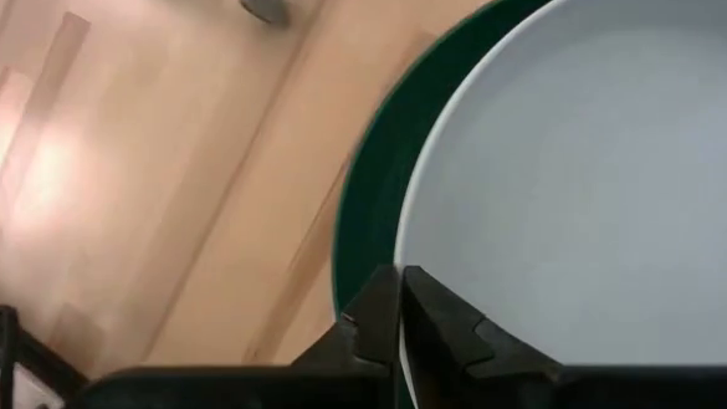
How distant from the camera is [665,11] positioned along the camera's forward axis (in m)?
0.125

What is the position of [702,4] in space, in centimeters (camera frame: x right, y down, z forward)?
(10.5, -6.2, 12.5)

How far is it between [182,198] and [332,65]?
0.119m

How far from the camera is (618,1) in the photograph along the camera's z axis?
12.1 centimetres

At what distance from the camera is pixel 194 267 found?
238mm

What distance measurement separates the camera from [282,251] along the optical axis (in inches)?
8.88

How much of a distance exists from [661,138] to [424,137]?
0.089 meters

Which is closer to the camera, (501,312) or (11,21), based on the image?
(501,312)

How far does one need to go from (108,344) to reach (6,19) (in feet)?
0.758

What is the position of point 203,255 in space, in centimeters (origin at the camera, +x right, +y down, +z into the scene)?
(-9.5, 3.0, 23.7)

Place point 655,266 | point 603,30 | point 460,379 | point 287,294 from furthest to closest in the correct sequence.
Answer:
point 287,294, point 655,266, point 603,30, point 460,379

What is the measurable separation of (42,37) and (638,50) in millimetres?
337

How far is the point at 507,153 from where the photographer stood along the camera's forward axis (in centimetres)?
13.1

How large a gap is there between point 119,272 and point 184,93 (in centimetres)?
11.9

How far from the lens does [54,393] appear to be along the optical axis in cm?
23.5

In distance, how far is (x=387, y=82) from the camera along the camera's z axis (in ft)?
0.703

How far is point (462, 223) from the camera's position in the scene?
0.424 feet

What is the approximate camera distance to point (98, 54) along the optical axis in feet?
0.842

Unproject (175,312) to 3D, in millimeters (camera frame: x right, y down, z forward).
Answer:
(-113, 65, 240)

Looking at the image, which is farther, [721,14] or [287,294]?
[287,294]

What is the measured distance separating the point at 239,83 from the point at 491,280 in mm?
179

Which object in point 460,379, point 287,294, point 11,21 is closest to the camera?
point 460,379
